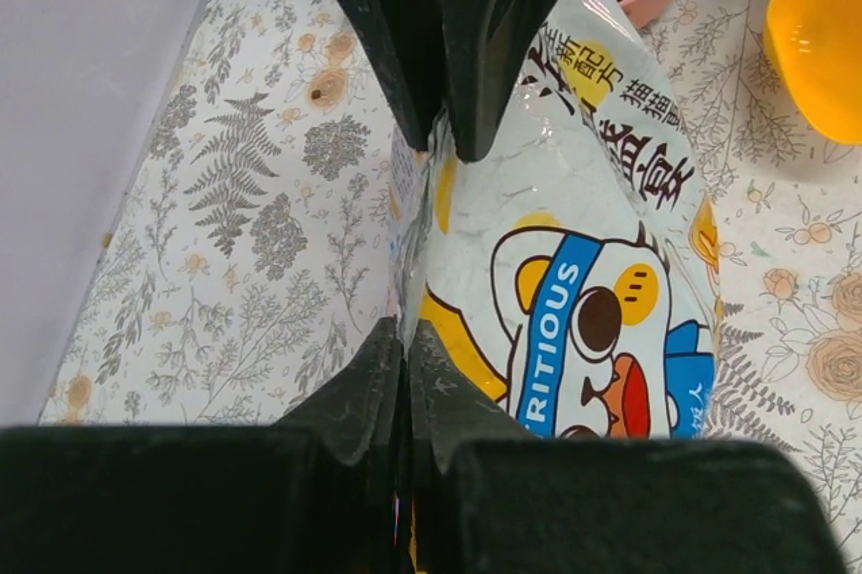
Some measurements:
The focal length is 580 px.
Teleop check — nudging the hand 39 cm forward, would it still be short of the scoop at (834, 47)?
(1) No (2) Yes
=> 1
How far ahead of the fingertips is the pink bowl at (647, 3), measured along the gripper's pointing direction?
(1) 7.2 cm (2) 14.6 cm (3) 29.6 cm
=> 3
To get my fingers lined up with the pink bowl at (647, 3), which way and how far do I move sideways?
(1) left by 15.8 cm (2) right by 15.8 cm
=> 2
